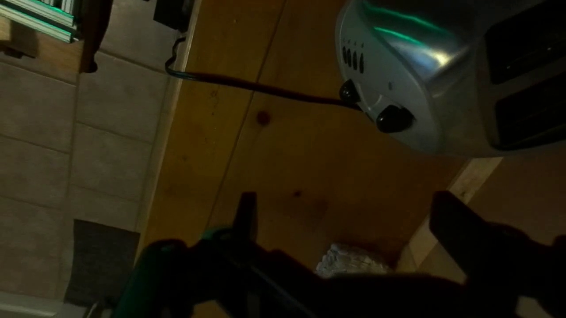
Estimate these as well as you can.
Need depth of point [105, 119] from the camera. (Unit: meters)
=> About 1.466 m.
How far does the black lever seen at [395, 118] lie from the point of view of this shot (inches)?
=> It's about 10.0 in away.
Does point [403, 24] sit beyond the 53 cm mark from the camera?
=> nope
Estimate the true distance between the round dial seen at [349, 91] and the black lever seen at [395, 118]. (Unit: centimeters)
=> 6.0 cm
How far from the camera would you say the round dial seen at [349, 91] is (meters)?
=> The camera is 0.298 m from the round dial seen at [349, 91].
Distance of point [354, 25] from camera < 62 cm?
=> yep
